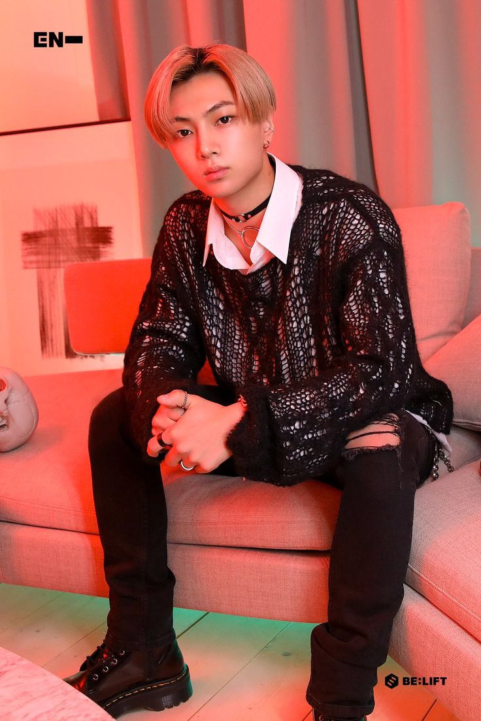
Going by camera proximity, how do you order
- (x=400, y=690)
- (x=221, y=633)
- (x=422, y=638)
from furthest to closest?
(x=221, y=633), (x=400, y=690), (x=422, y=638)

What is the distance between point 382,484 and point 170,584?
0.46m

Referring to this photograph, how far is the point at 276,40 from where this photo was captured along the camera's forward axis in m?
2.22

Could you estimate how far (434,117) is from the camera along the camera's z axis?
212cm

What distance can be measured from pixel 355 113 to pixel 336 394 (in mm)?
1458

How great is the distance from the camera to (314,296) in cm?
129

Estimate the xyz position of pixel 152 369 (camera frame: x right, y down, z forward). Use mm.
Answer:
(-161, 16, 1339)

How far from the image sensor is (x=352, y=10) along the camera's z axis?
2221mm

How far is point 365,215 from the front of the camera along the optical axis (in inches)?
48.7

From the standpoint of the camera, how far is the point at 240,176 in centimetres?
125

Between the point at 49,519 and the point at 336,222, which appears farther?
the point at 49,519

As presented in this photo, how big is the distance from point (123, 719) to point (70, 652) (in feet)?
0.97

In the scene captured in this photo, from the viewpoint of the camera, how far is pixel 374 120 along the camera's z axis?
219 cm

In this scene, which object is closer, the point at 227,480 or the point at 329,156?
the point at 227,480

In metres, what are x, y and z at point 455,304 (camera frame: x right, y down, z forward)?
(0.48, -0.13, 1.64)

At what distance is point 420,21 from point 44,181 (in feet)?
5.03

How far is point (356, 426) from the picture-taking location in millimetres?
1136

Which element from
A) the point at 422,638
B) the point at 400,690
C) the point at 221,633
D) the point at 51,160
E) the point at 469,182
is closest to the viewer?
the point at 422,638

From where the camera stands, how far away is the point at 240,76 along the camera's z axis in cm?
120

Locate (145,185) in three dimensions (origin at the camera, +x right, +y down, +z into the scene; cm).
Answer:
(-34, -63, 263)

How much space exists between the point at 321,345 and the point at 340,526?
33 cm

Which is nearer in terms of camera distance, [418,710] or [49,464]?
[418,710]

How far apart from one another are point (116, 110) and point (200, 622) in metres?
1.96
